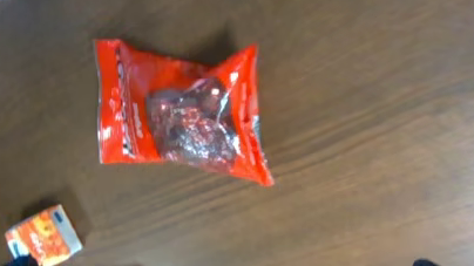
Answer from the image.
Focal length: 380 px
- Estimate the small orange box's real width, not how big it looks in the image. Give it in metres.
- Probably around 0.053 metres.
